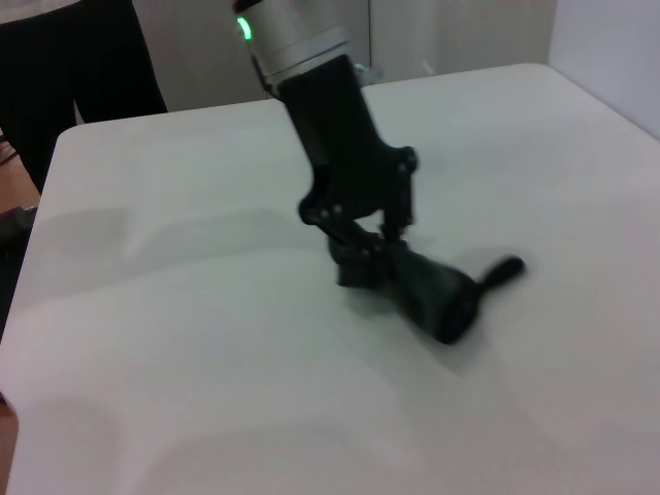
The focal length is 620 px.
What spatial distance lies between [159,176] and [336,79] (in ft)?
0.992

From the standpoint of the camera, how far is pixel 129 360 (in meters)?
0.411

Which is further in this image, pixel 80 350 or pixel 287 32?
pixel 80 350

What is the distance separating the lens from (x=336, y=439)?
0.355 m

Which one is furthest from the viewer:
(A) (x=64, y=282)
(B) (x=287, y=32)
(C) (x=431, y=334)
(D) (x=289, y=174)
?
(D) (x=289, y=174)

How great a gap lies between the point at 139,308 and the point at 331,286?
0.139 m

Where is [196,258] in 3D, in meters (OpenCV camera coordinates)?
(-0.112, 0.007, 0.498)

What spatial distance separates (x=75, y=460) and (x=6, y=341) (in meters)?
0.124

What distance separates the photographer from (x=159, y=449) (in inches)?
14.02

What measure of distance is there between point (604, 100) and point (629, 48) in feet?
0.214

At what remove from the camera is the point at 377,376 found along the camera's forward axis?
0.390 m

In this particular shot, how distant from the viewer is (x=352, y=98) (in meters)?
0.363

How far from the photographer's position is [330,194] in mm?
389

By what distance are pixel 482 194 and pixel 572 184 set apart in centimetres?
8.2

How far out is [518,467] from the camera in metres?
0.336

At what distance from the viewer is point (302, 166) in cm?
60.8

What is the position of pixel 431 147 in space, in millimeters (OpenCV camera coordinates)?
(94, -101, 622)

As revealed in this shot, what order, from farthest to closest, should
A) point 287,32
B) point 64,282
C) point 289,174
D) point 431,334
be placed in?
point 289,174 → point 64,282 → point 431,334 → point 287,32

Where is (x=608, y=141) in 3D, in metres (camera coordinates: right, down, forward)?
(0.264, -0.104, 0.612)

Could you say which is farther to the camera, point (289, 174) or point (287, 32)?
point (289, 174)

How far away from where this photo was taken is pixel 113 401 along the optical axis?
1.262ft

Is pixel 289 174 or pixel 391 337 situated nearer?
pixel 391 337

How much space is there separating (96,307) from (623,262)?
0.388 m
